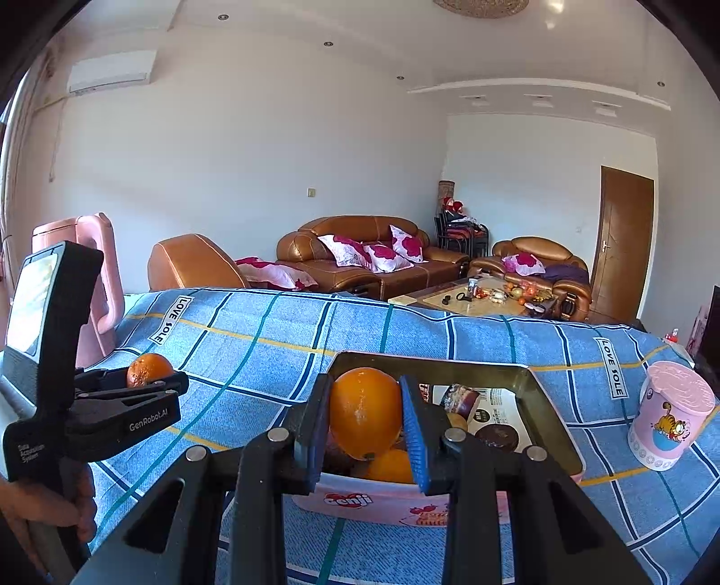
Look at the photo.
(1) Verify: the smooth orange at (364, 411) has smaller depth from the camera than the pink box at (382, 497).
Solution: yes
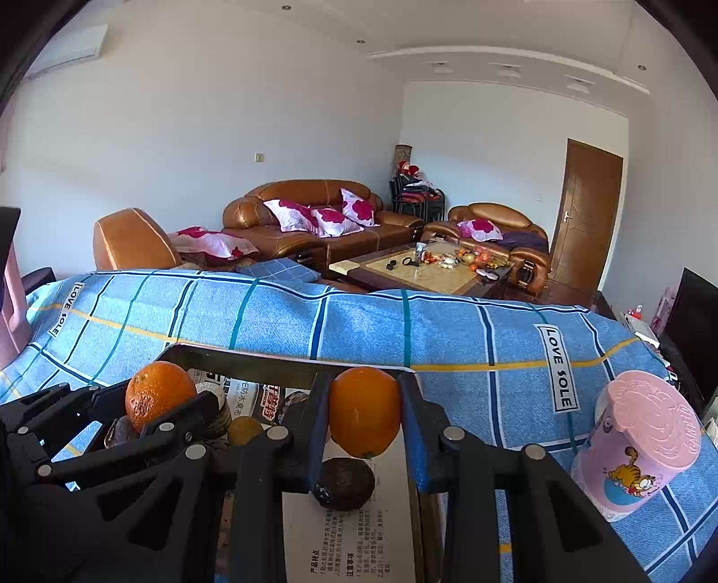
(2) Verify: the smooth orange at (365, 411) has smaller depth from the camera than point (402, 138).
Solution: yes
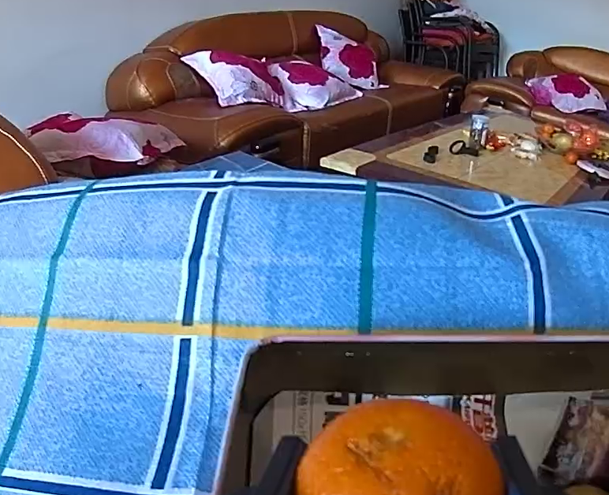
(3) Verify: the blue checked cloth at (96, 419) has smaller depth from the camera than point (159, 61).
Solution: yes
